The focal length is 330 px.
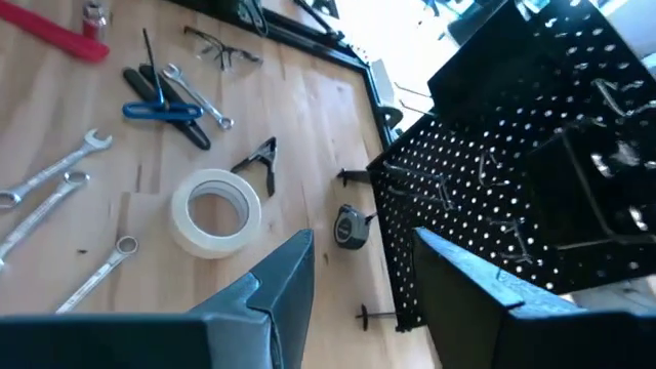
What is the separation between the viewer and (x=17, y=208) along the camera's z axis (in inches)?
13.58

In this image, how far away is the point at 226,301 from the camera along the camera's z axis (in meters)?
0.061

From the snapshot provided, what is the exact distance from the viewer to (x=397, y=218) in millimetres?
577

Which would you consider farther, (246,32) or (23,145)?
(246,32)

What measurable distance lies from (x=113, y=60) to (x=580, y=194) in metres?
0.608

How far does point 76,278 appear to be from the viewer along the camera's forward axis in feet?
1.134

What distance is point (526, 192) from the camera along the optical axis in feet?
1.270

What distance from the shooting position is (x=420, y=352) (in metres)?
0.549

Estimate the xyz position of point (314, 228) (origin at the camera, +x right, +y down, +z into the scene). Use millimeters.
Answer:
(-33, 69, 548)

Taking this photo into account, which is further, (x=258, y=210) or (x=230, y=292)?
(x=258, y=210)

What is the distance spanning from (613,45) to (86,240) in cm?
59.5

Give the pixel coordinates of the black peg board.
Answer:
[533, 154]

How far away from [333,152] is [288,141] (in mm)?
99

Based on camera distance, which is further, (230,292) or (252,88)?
(252,88)

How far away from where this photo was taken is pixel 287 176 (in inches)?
22.30

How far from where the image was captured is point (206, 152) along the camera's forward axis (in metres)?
0.501

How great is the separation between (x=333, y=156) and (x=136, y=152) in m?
0.339

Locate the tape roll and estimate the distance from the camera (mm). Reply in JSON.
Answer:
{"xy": [213, 209], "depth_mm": 465}

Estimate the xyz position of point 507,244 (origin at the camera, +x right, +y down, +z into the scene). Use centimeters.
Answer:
(21.0, 7.0, 39.8)
